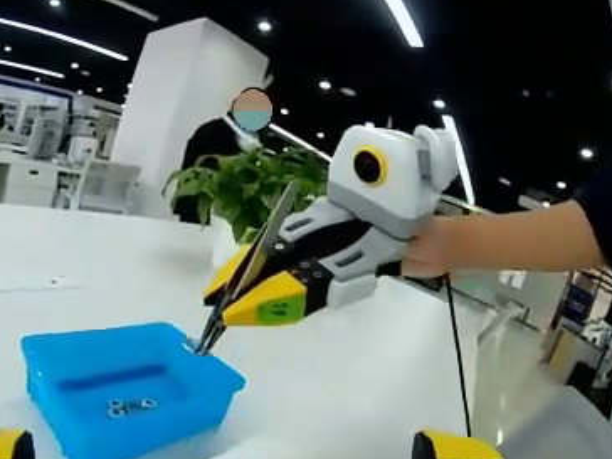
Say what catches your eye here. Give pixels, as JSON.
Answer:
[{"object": "container", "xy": [79, 419]}]

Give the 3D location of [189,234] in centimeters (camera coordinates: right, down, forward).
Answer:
(-39.1, 1.3, 115.0)

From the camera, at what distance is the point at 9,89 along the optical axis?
12.635ft

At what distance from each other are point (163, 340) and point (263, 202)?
45.2cm

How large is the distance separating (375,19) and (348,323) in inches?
126.04

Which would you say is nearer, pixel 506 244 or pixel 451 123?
pixel 506 244

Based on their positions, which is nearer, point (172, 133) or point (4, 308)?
point (4, 308)

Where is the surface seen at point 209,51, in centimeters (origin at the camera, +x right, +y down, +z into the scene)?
(-87.4, -185.5, 322.5)

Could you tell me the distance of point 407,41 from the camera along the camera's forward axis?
2.57 m

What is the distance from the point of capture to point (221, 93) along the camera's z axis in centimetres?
347.4

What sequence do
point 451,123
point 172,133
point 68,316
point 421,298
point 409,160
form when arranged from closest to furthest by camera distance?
1. point 409,160
2. point 68,316
3. point 421,298
4. point 172,133
5. point 451,123

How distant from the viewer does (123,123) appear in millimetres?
3402

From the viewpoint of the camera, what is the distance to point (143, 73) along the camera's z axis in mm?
3384

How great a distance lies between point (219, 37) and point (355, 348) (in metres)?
3.60

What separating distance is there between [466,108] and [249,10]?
106.55 inches

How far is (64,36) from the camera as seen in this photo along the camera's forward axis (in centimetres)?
362.7

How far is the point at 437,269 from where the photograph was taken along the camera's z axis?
297mm

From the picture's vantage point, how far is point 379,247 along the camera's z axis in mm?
236
